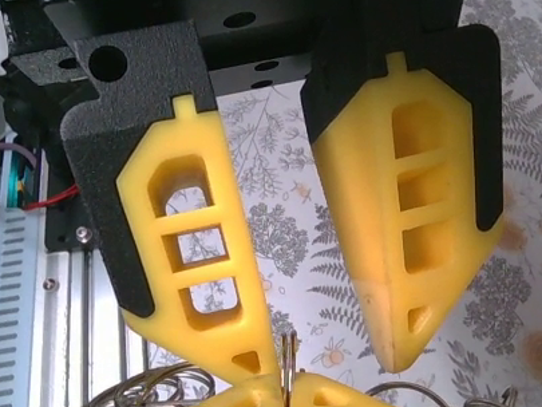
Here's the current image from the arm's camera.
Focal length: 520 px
depth at point (321,23) = 11.5 cm
viewer distance to point (309,106) = 13.9 cm
point (269,238) depth from viewpoint = 46.2 cm
sensor-to-point (414,16) distance = 9.1 cm
further back: point (295,247) or point (146,196) = point (295,247)
